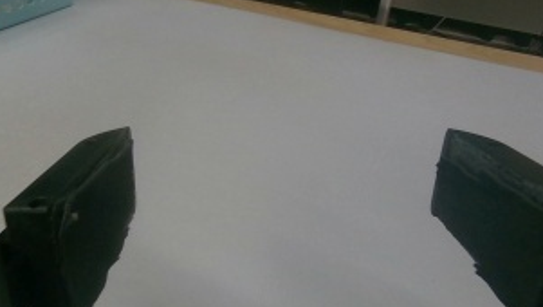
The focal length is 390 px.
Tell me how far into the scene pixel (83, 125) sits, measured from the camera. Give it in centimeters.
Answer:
Depth: 28.4 cm.
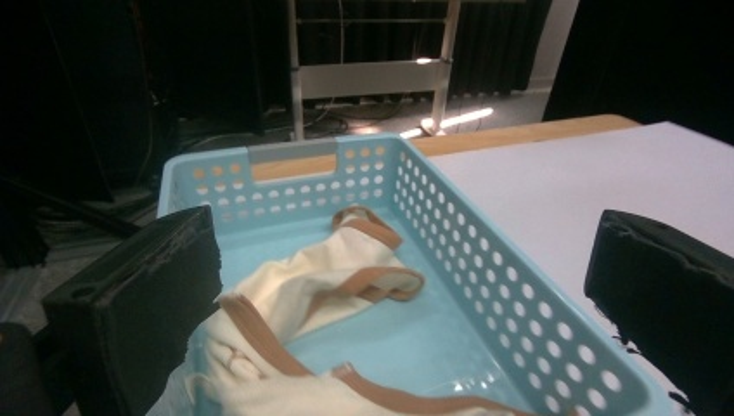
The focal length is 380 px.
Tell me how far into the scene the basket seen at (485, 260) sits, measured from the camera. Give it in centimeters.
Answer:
Depth: 26.1 cm.
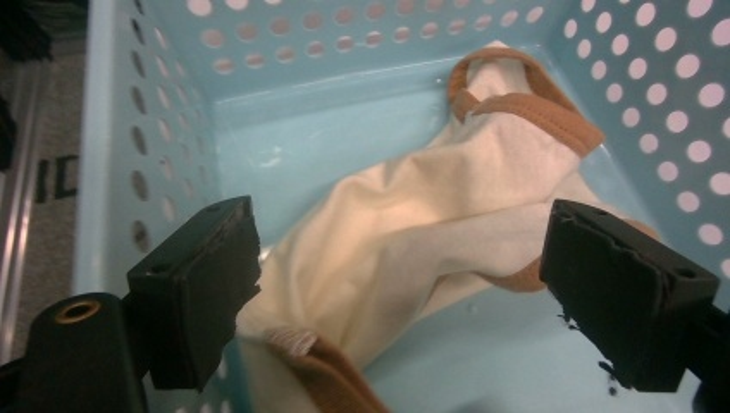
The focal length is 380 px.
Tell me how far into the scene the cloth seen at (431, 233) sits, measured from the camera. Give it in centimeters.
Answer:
Depth: 12.9 cm.
